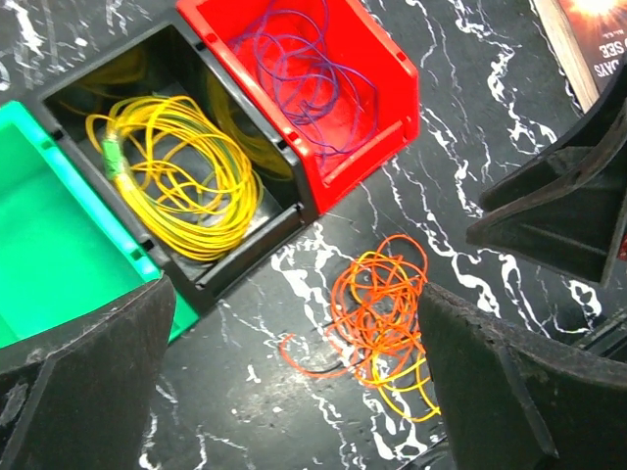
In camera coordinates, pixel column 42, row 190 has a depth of 320 mm.
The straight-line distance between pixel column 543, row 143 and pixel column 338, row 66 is 235 mm.
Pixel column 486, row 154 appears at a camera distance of 427 mm.
